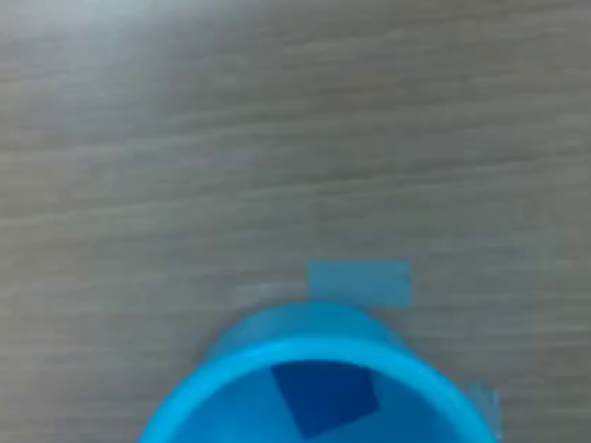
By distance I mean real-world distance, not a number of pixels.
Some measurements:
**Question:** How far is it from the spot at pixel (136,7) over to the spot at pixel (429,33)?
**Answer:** ~0.091 metres

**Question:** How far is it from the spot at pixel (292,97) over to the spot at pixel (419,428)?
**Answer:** ~0.114 metres

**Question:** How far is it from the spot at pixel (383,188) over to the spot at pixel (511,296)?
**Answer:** ~0.055 metres

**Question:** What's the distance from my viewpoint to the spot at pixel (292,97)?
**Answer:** ~0.278 metres

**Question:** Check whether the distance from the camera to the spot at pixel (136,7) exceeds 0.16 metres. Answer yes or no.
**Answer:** yes

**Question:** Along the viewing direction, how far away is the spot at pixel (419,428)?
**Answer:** ~0.281 metres

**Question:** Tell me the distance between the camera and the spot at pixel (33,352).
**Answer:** ~0.289 metres

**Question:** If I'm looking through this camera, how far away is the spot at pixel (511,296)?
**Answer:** ~0.288 metres

